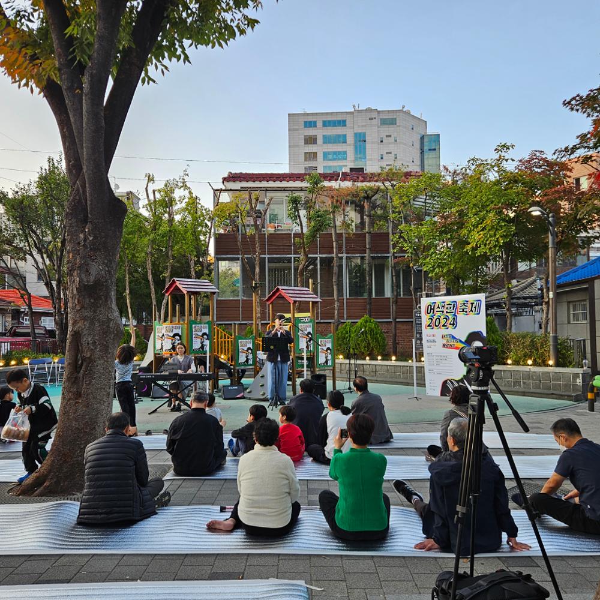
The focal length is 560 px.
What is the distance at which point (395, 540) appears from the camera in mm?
4910

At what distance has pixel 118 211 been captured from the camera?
704cm

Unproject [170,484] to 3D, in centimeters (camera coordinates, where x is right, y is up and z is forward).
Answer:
(-158, -226, 691)

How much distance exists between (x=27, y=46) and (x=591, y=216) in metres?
16.5

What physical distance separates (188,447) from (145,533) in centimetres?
210

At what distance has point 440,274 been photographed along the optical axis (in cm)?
2177

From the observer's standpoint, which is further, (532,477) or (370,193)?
(370,193)

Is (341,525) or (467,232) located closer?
(341,525)

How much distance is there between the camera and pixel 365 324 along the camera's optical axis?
2244 cm

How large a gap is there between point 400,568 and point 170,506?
106 inches

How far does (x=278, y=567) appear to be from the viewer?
4.36 meters

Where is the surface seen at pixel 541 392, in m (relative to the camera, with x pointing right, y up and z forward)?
(6.42, -2.45, 15.00)

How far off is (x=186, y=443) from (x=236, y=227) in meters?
22.6

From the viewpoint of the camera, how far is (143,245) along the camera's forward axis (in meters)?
32.7

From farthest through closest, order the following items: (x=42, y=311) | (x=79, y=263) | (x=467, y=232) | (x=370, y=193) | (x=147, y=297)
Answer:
(x=147, y=297) > (x=42, y=311) > (x=370, y=193) > (x=467, y=232) > (x=79, y=263)

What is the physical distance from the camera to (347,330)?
22.7 meters

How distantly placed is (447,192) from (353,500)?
749 inches

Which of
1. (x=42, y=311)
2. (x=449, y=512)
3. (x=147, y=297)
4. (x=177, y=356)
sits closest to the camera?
(x=449, y=512)

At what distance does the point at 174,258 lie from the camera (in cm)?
4084

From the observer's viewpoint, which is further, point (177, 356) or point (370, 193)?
point (370, 193)

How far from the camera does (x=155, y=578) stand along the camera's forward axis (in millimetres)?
4172

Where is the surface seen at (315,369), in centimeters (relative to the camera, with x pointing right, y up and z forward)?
(45, -204, 1662)

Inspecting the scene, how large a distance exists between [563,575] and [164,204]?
29.0 m
